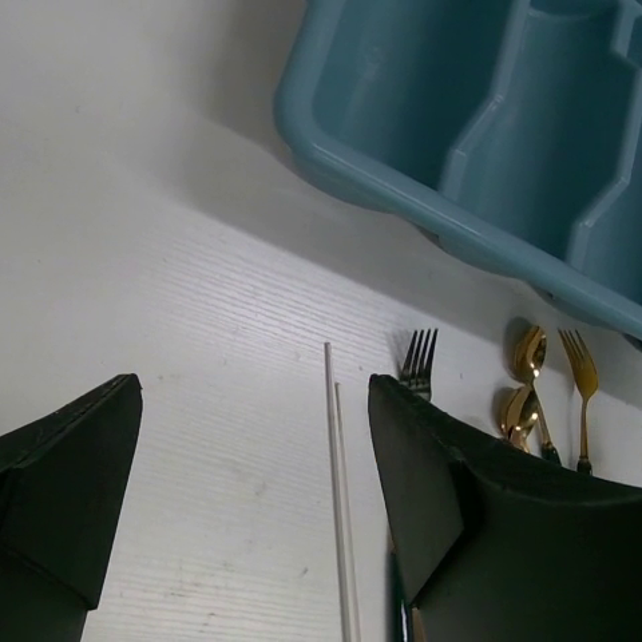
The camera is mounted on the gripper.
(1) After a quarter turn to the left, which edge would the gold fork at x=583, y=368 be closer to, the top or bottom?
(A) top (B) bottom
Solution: A
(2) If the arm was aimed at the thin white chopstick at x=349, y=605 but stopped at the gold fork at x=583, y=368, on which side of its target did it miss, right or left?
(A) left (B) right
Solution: B
